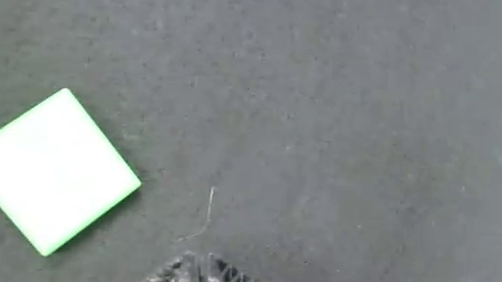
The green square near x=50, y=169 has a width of 3.7 cm.
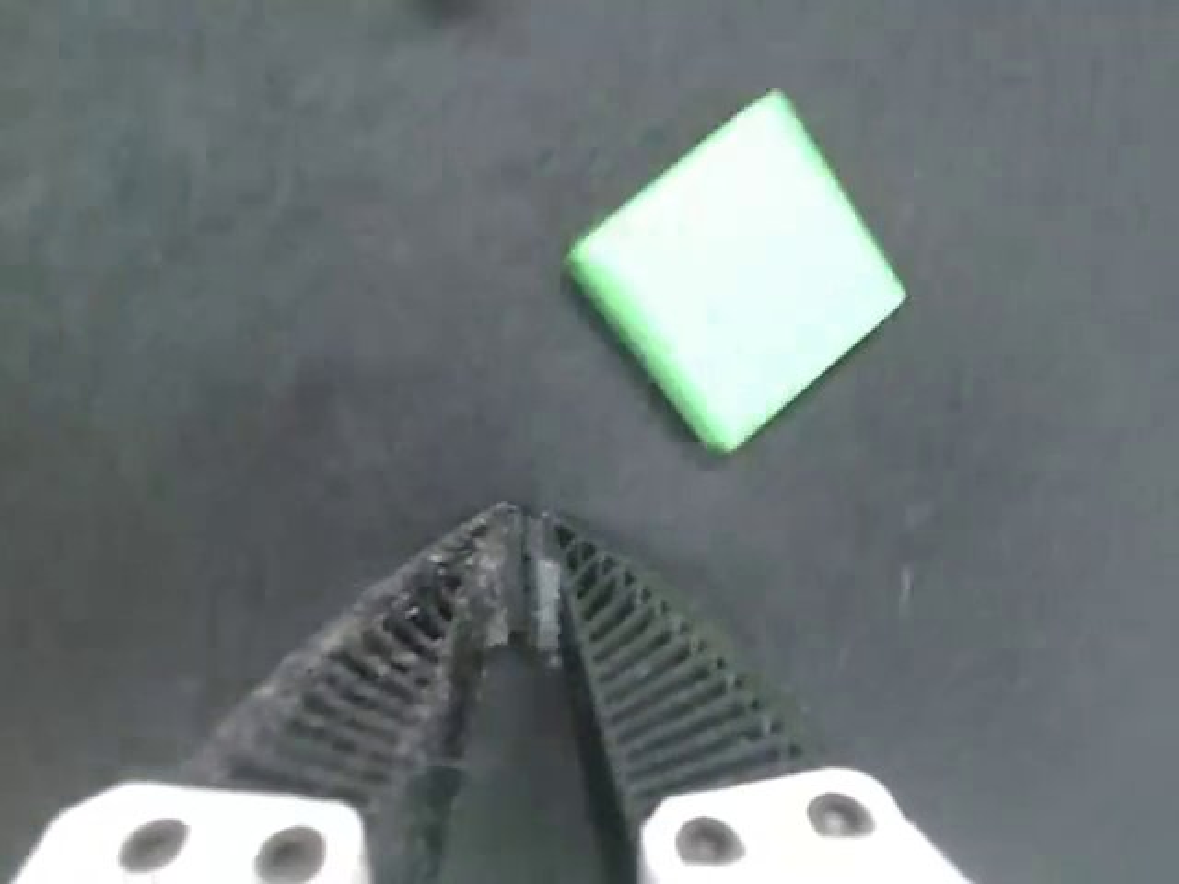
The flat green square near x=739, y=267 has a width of 4.1 cm.
